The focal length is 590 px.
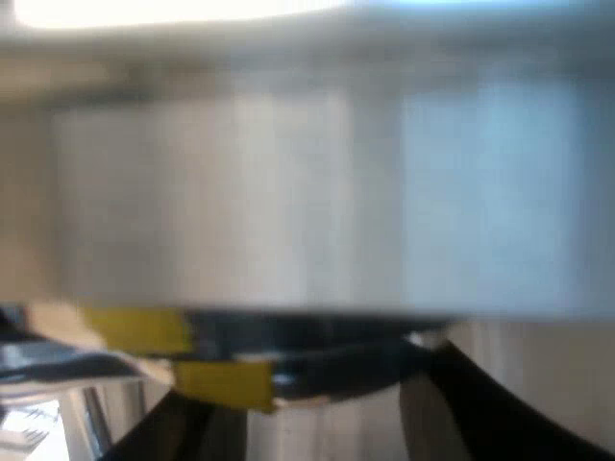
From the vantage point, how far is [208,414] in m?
0.082

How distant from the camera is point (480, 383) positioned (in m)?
0.082

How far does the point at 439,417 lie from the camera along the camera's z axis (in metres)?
0.085

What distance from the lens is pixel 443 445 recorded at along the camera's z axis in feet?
0.281

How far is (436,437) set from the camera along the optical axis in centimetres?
9.0

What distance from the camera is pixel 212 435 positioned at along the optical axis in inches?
3.34

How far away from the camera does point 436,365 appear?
89mm
